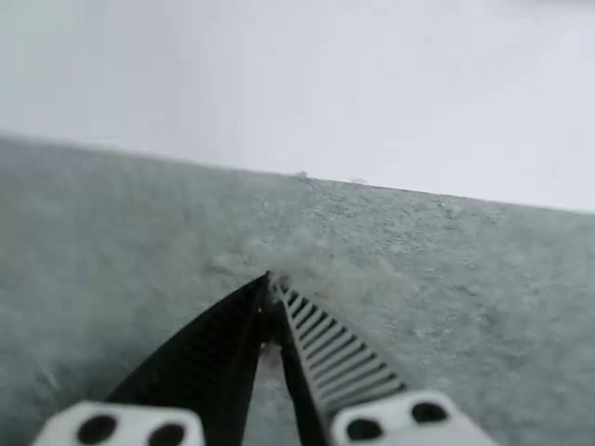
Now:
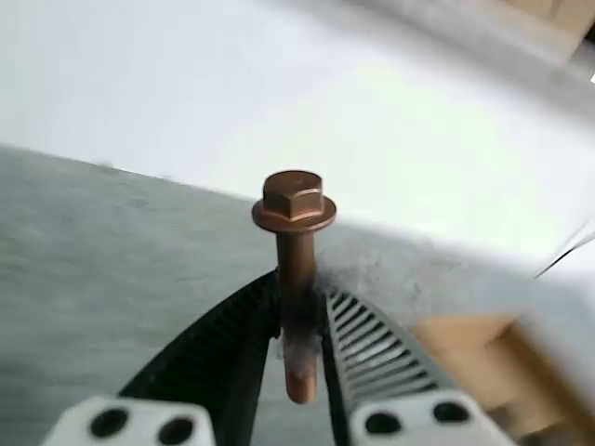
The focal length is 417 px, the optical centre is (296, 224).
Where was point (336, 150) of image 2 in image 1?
[572, 124]
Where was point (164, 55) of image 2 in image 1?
[371, 47]
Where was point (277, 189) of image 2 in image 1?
moved
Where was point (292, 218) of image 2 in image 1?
moved
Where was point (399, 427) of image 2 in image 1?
on the gripper
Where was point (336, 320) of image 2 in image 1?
on the gripper
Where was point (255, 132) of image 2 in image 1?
[468, 113]
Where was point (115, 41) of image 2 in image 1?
[326, 42]
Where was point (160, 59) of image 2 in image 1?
[367, 52]
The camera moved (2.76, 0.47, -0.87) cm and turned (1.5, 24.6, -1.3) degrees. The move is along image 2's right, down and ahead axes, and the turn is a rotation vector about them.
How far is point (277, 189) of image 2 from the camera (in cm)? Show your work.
In image 1: it moved, so can't triangulate
Depth by eye ≈ 10.2 cm
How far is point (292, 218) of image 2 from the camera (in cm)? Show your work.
In image 1: it moved, so can't triangulate
Depth by eye ≈ 10.4 cm
